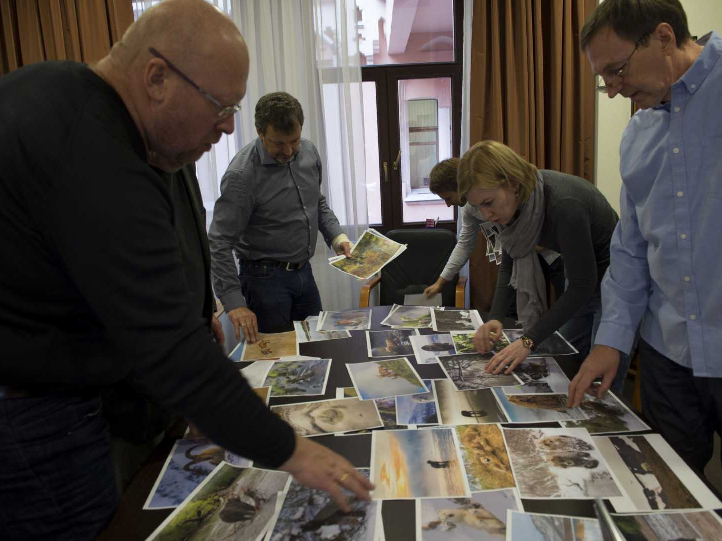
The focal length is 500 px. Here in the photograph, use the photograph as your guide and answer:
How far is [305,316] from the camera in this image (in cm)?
260

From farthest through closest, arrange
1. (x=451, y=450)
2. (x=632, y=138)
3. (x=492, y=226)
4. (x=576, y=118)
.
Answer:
(x=576, y=118) → (x=492, y=226) → (x=632, y=138) → (x=451, y=450)

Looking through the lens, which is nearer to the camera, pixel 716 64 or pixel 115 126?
pixel 115 126

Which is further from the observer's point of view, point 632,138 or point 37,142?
point 632,138

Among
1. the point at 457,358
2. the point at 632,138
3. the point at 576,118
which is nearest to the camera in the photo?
the point at 632,138

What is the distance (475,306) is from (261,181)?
1.99 m

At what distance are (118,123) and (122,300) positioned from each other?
0.88ft

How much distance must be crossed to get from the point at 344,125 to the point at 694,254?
2.76 m

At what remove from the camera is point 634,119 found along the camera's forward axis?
136 centimetres

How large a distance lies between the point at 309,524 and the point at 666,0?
1.33 meters

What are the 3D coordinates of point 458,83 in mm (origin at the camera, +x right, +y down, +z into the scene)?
(718, -1378, 3654)

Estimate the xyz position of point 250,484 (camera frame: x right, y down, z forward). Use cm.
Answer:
(-22, 43, 100)

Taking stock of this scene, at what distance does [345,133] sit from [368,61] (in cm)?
57

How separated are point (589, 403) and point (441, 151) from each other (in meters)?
2.83

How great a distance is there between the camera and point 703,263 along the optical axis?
1.16 meters

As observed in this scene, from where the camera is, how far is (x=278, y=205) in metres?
2.43

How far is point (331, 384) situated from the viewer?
146 cm

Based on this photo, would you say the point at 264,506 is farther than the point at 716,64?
No

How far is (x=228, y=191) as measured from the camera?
230 cm

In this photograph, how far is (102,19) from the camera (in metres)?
3.39

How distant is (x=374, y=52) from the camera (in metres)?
3.63

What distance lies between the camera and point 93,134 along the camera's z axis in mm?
706

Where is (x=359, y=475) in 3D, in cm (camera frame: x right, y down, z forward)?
(0, 34, 84)
